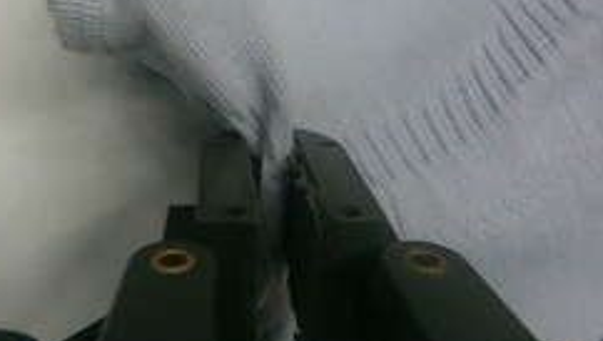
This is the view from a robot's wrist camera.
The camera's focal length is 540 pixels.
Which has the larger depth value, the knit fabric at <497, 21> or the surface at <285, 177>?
the knit fabric at <497, 21>
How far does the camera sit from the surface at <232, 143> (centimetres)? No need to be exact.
11 centimetres
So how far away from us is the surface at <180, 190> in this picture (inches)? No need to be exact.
6 inches
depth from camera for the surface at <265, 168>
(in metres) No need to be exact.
0.11 metres
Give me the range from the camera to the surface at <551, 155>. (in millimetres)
184 millimetres
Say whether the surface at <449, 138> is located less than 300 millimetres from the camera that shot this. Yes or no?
yes
